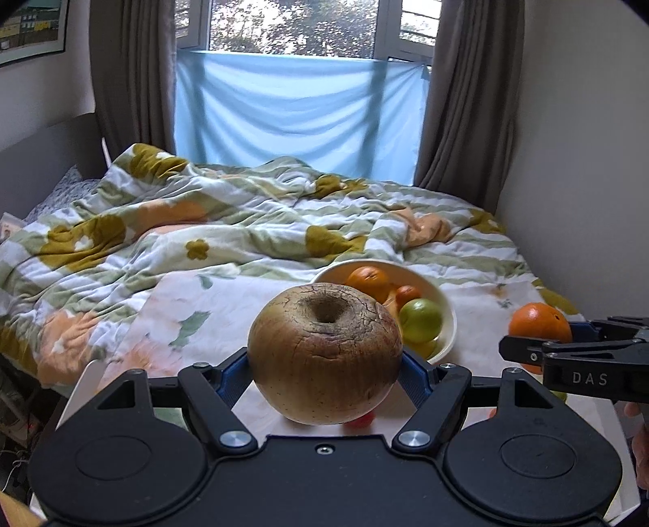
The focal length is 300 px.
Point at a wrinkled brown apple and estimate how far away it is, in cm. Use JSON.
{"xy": [325, 353], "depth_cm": 10.6}
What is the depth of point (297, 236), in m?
0.805
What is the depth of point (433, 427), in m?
0.065
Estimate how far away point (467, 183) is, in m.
1.360
